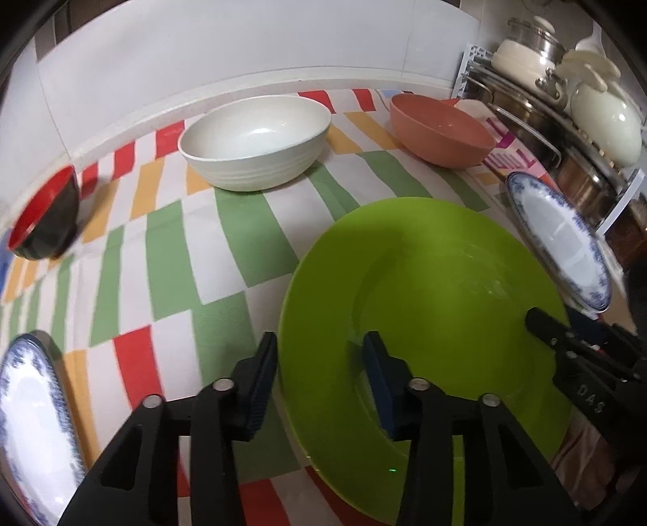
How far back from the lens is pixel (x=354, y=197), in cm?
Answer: 18.9 cm
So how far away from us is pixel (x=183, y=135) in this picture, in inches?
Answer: 6.3 in
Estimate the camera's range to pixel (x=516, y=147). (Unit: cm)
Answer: 28.7 cm
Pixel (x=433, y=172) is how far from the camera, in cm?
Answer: 22.2 cm
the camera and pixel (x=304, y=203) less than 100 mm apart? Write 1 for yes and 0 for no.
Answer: 0
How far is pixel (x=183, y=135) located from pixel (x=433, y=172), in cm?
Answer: 23.9 cm
